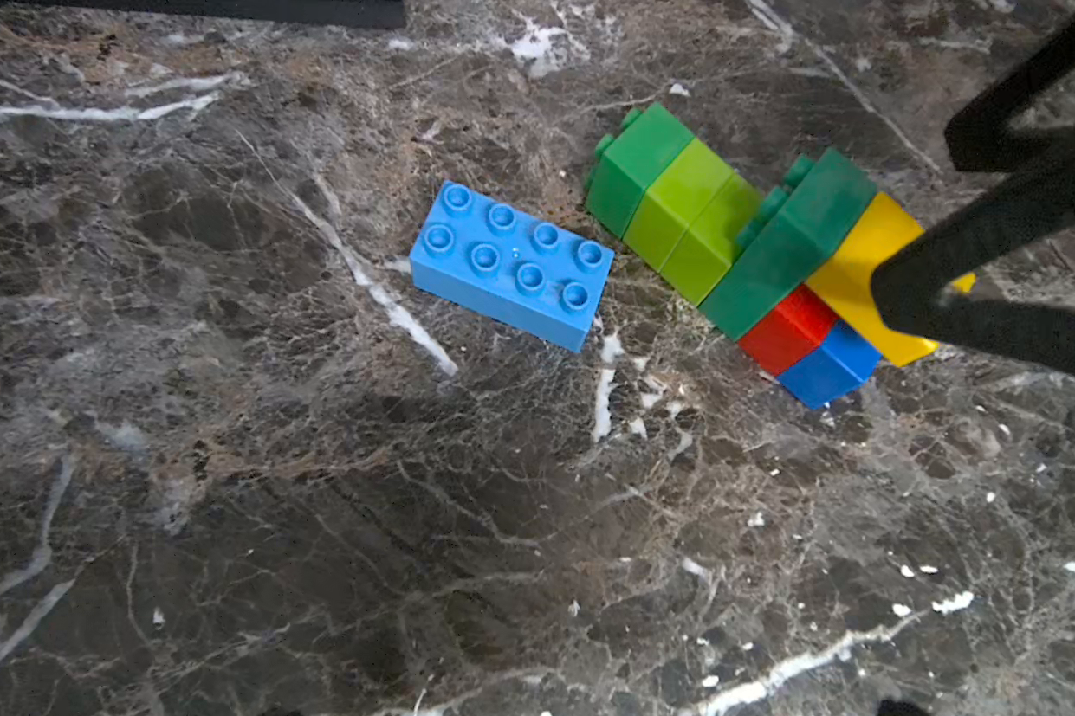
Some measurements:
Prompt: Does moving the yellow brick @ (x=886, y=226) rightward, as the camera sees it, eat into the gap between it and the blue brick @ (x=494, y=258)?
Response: no

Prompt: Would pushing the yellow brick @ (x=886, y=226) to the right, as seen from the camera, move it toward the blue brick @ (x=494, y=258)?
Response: no

